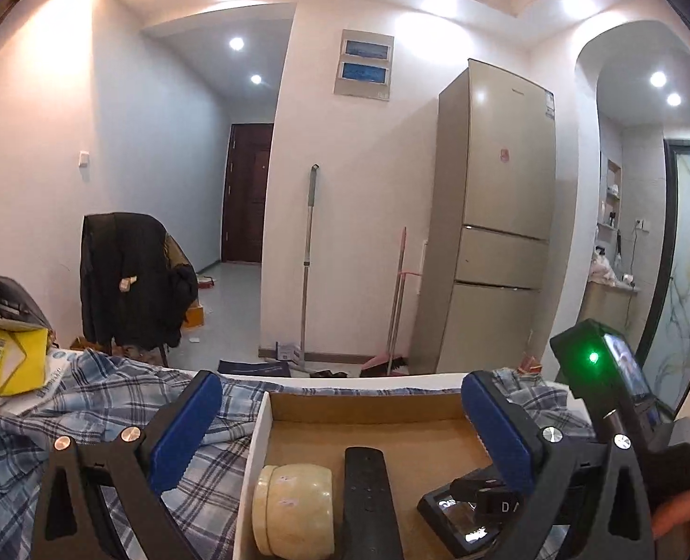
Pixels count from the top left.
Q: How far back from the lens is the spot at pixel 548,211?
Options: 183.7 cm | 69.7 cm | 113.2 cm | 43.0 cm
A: 113.2 cm
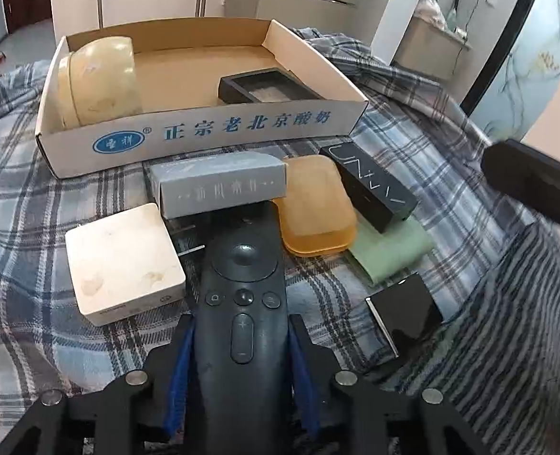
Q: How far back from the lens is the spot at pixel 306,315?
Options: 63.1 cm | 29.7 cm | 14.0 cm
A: 14.0 cm
